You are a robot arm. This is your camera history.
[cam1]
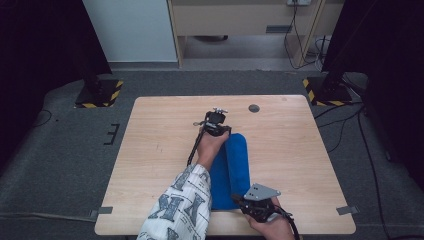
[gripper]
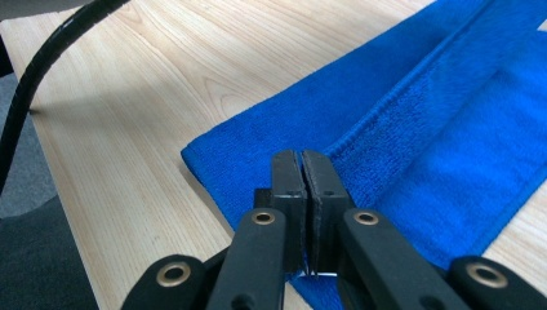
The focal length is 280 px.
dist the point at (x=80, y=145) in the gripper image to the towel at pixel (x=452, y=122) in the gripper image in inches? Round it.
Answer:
10 inches
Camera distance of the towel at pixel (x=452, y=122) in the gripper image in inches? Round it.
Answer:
7 inches
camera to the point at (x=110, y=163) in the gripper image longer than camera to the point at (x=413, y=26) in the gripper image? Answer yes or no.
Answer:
no
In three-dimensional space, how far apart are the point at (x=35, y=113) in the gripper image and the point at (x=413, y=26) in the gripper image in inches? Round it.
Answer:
13 inches
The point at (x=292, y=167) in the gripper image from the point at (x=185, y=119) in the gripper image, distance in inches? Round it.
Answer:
5 inches
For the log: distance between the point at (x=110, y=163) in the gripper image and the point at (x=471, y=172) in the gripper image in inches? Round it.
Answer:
9 inches
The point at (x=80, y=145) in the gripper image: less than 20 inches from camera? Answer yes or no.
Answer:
yes
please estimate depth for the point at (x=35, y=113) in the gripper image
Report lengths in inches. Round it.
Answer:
9 inches
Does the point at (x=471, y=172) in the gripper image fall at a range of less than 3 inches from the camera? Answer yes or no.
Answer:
no
